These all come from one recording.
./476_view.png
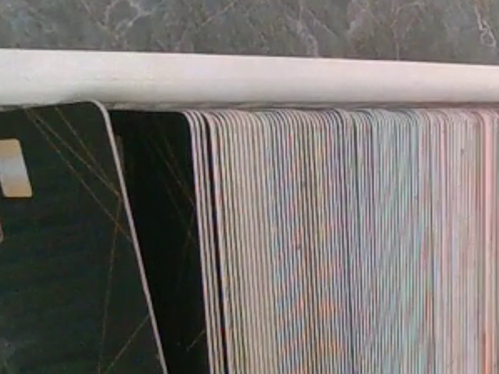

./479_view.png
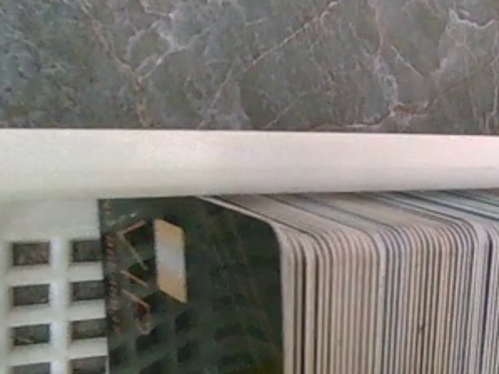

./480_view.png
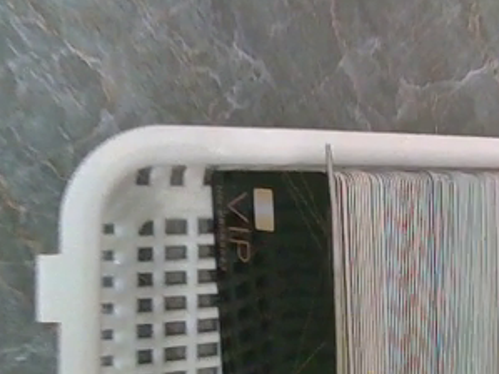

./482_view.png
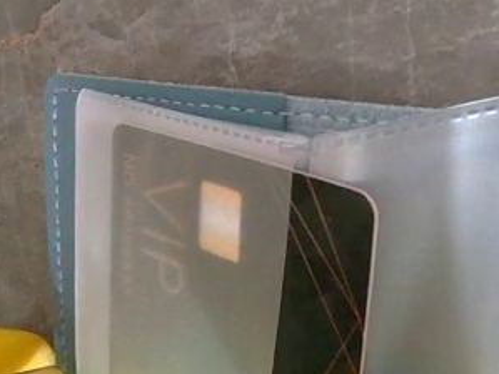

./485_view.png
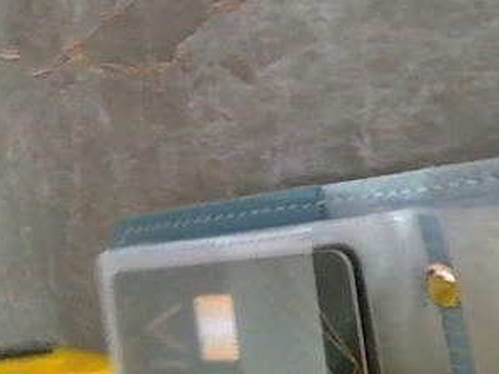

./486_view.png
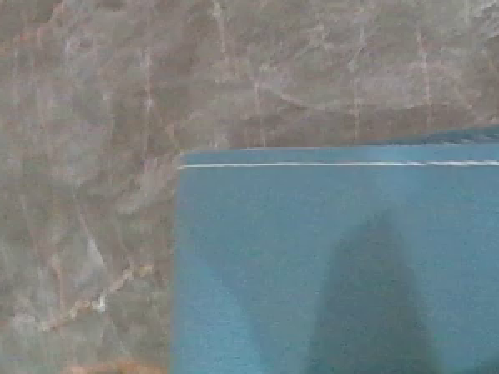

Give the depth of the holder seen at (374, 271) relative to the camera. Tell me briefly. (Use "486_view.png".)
The holder seen at (374, 271) sits about 3.9 in away.
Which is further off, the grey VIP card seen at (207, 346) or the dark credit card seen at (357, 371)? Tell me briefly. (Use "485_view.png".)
The grey VIP card is the farther one.
